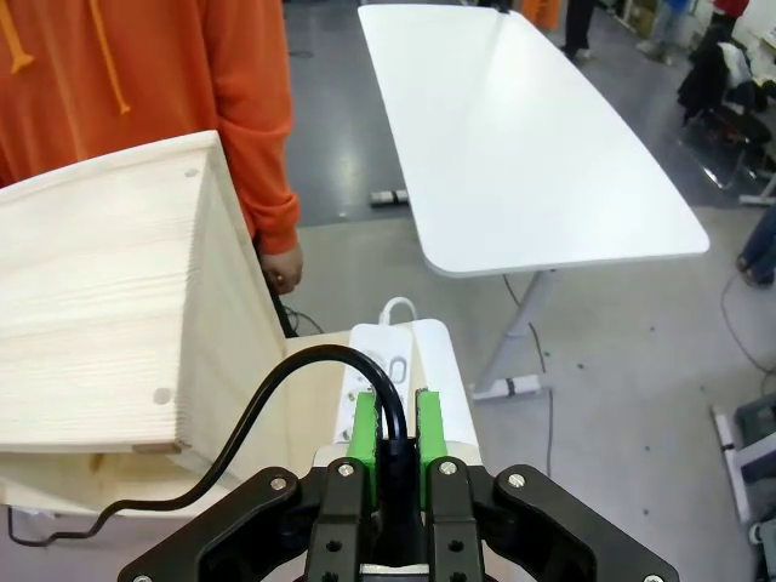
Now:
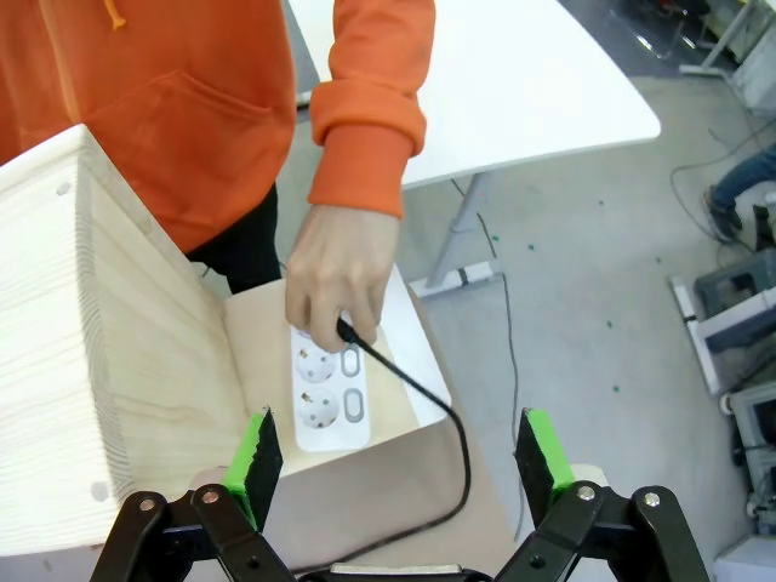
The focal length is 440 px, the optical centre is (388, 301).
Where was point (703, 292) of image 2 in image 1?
[744, 421]
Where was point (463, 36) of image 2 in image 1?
[535, 147]
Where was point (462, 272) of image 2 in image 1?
[510, 382]
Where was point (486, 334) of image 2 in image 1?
[524, 444]
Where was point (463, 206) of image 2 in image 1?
[518, 314]
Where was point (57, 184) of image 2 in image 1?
[186, 169]
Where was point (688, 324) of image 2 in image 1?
[725, 452]
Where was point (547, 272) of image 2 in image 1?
[592, 391]
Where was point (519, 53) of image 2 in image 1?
[584, 167]
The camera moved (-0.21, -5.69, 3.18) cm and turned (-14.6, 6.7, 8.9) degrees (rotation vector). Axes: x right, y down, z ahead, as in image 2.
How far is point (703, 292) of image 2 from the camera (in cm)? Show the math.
Same point in image 1: (744, 421)
Lens distortion: too large to triangulate
Estimated depth ≈ 154.3 cm
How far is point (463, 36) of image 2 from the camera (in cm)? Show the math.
Same point in image 1: (535, 147)
Lens distortion: too large to triangulate
Estimated depth ≈ 71.2 cm
